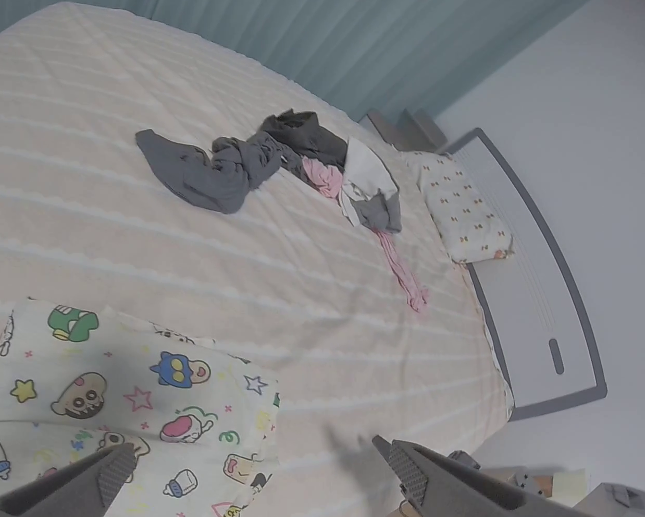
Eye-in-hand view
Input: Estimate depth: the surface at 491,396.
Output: approximately 89.3 cm
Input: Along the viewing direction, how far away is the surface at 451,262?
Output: approximately 116.7 cm
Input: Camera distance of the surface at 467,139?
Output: approximately 154.6 cm
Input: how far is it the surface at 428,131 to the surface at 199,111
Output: approximately 158.7 cm
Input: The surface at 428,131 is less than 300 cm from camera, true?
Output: yep
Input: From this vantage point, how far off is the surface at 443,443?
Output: approximately 54.2 cm
